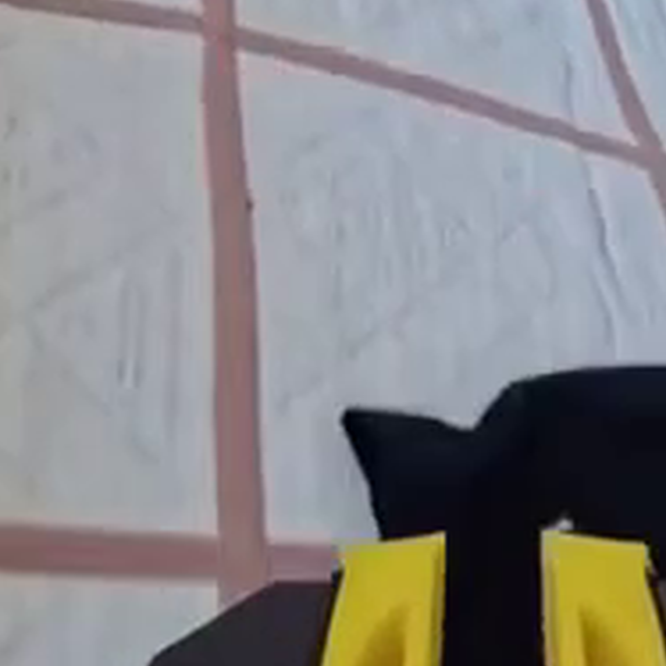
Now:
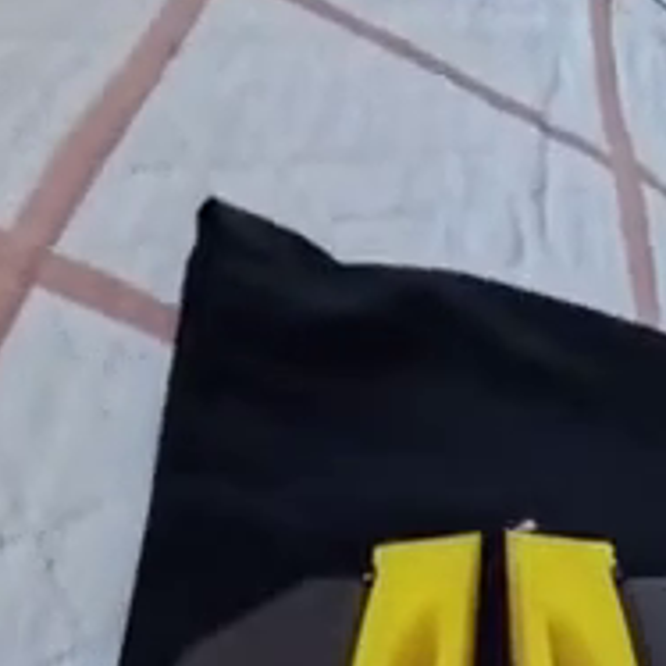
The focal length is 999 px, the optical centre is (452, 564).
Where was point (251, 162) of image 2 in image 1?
[371, 334]
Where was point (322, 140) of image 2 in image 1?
[417, 269]
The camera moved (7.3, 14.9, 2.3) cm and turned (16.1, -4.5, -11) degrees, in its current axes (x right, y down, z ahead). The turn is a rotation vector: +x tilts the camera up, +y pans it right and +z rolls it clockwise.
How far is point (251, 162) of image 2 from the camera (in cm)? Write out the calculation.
In image 1: (371, 334)
Lens distortion: too large to triangulate
Depth by eye ≈ 31.3 cm
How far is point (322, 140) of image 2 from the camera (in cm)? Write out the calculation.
In image 1: (417, 269)
Lens distortion: too large to triangulate
Depth by eye ≈ 33.9 cm
